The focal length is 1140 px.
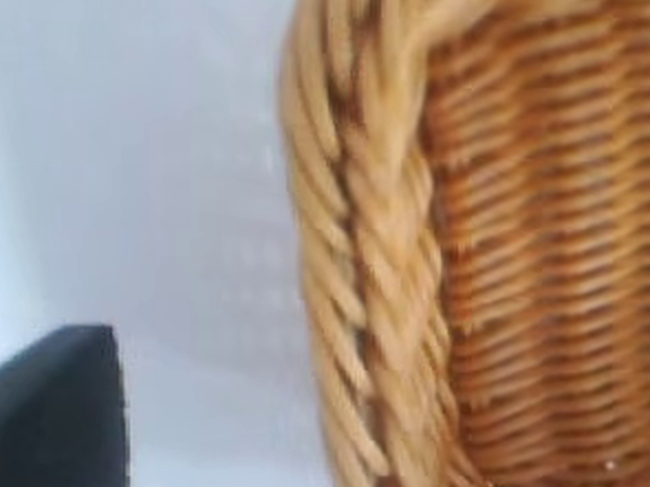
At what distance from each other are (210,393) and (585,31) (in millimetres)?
125

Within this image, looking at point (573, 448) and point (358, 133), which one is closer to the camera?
point (358, 133)

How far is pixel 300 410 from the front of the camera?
0.948 ft

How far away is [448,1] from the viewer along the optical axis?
0.17 metres

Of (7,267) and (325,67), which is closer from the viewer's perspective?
(325,67)

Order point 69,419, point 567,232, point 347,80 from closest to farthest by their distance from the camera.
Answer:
point 69,419, point 347,80, point 567,232

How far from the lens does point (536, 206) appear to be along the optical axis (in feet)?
0.81

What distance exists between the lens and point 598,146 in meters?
0.24

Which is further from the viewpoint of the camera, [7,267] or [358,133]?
[7,267]

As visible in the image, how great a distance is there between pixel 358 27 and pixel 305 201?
2.7cm

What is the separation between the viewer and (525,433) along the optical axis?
269 millimetres

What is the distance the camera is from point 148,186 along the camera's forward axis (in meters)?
0.26

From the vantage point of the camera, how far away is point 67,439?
0.371 ft

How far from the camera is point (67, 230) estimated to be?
0.872ft

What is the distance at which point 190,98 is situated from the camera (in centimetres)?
25.8

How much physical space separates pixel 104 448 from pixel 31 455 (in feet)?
0.06

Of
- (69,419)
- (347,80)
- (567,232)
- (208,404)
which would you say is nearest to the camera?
(69,419)

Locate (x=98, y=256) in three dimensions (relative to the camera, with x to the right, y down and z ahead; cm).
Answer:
(-5.1, 0.3, 26.9)

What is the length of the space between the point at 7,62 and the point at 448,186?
3.80 inches

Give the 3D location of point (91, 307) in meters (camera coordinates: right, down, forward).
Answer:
(-0.053, 0.014, 0.273)

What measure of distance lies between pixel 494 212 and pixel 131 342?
0.302ft

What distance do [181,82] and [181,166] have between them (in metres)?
0.02

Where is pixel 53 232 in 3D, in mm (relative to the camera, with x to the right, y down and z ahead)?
(-59, -3, 266)
